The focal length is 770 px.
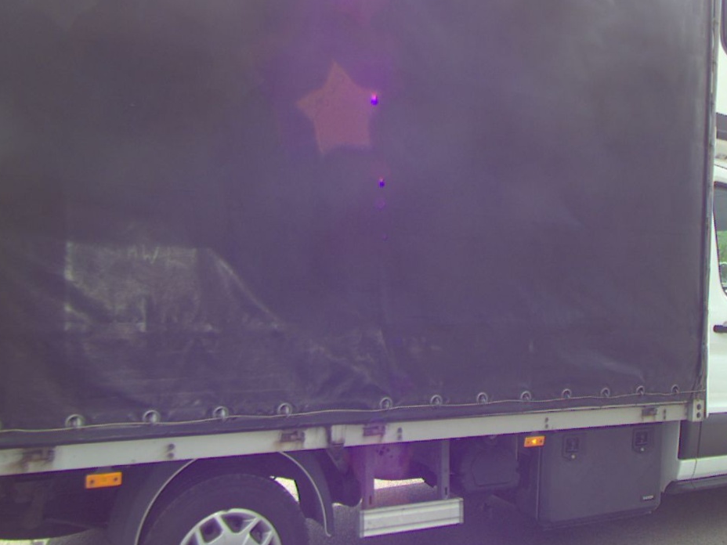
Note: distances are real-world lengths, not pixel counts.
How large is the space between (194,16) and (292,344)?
44.8 inches

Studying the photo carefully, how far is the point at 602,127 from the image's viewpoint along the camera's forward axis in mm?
3458

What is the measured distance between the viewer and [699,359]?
4.22m

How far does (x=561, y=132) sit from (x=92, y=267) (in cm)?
206

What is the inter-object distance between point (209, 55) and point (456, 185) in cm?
112

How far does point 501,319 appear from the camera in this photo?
3303mm

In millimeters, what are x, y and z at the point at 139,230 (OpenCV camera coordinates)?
(-741, -134, 2582)

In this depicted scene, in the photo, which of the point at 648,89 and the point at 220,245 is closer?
the point at 220,245

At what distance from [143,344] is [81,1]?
106 cm

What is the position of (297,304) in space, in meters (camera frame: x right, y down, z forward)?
(-0.24, 0.11, 2.84)

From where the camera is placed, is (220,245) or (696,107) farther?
(696,107)

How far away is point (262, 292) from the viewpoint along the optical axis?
2.83m

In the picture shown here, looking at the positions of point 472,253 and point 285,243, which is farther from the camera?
point 472,253

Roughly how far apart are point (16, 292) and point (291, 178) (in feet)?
3.27

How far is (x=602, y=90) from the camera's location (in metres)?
3.48

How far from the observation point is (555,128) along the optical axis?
11.2 feet

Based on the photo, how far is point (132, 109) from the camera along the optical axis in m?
2.57

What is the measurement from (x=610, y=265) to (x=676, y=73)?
1211 mm

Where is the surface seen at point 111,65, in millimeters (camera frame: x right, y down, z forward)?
(-813, -645, 2519)

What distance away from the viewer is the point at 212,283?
8.72 ft

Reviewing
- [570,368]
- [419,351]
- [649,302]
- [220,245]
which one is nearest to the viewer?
[220,245]

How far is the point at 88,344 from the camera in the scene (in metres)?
2.50

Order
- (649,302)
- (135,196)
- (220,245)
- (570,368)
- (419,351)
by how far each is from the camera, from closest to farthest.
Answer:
(135,196)
(220,245)
(419,351)
(570,368)
(649,302)
